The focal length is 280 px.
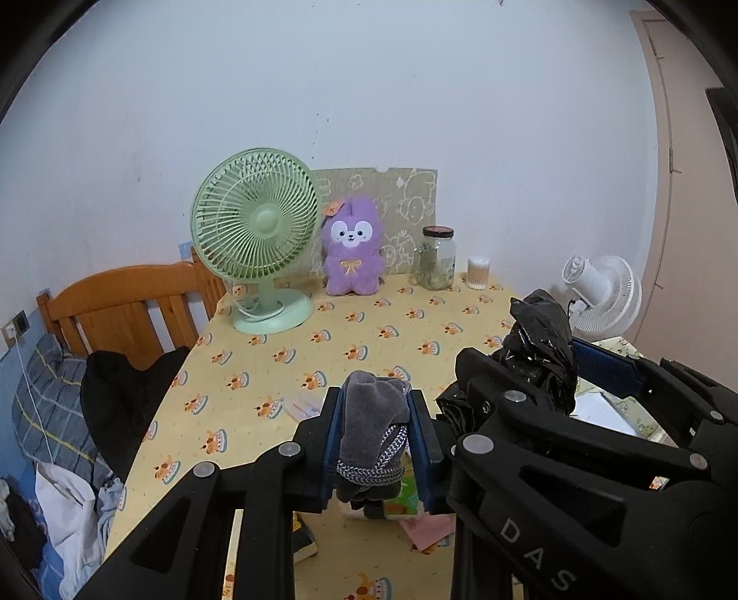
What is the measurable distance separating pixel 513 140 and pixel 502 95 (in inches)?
5.33

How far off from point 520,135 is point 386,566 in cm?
91.8

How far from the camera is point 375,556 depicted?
184 millimetres

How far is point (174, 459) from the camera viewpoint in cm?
25.3

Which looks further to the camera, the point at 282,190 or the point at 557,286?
the point at 557,286

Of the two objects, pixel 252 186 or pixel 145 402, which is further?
pixel 145 402

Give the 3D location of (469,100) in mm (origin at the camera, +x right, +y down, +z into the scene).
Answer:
(246, -564, 526)

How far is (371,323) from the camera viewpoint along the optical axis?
0.53 m

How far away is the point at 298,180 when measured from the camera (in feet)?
1.29

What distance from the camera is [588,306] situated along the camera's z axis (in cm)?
68.6

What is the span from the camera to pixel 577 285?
649 millimetres

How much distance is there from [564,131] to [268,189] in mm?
853

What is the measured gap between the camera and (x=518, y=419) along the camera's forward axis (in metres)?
0.07

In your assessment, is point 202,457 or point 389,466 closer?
point 389,466

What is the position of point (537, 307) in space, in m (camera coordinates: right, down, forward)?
(0.071, -0.007, 0.108)

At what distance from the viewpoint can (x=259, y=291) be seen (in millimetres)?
531

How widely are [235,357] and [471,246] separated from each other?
64.2 centimetres
